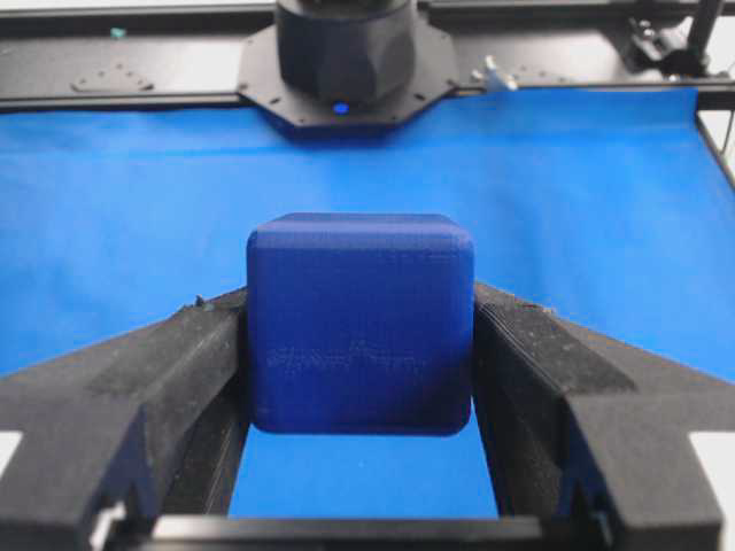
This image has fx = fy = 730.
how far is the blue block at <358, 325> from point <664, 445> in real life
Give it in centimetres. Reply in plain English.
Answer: It's about 6.2 centimeters.
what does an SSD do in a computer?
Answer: It stores files and programs in flash memory, even with the power off.
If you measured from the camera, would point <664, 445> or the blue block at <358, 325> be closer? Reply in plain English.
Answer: The closer one is point <664, 445>.
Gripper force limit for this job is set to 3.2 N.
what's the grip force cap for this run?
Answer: 3.2 N
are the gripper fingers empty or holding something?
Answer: They're holding something between them.
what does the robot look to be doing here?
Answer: It seems to be picking up or moving a blue block.
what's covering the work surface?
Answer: A bright blue sheet or cloth covers it.
